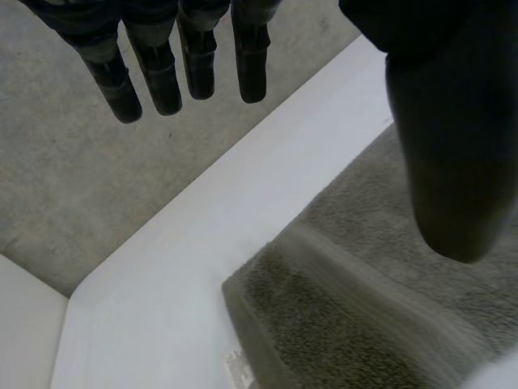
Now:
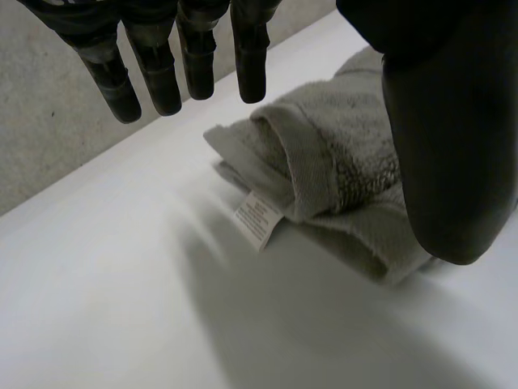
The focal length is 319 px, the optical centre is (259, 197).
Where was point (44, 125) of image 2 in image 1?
[163, 146]
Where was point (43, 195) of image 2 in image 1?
[169, 209]
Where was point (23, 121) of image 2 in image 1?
[148, 145]
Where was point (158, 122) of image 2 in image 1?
[257, 130]
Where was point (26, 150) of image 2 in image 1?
[151, 171]
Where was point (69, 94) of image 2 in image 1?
[181, 116]
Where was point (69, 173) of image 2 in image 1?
[185, 187]
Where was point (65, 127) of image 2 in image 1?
[180, 146]
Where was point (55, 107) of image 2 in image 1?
[171, 129]
